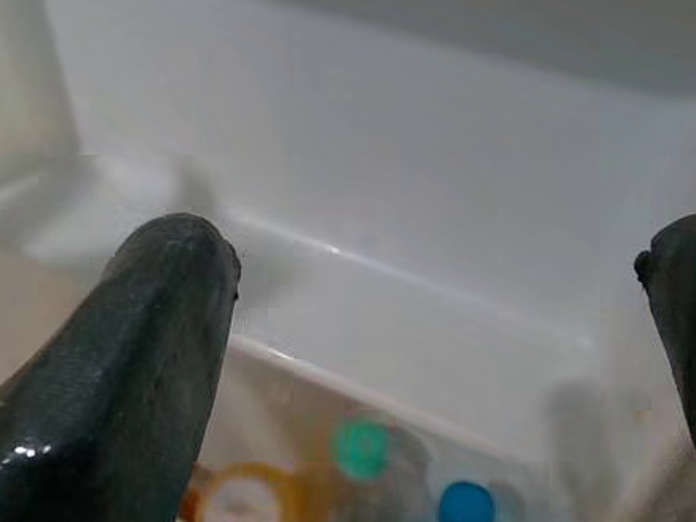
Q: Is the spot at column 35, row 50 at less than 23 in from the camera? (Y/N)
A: Y
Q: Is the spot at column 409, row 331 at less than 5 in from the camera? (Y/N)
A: N
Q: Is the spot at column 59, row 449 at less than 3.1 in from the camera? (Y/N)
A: Y
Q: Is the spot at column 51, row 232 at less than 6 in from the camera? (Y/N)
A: N
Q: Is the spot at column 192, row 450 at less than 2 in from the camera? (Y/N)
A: N
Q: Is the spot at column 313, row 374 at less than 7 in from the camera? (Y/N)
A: N
